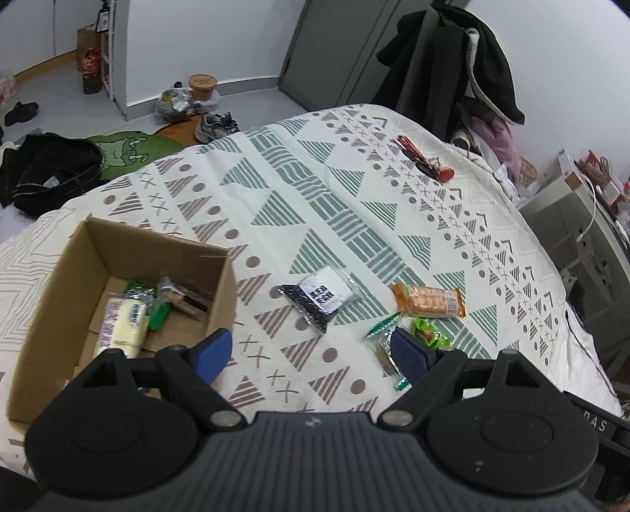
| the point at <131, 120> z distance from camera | 102.4 centimeters |
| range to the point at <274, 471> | 4.4 centimeters |
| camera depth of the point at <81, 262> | 21.3 centimeters |
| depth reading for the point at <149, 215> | 33.2 centimeters |
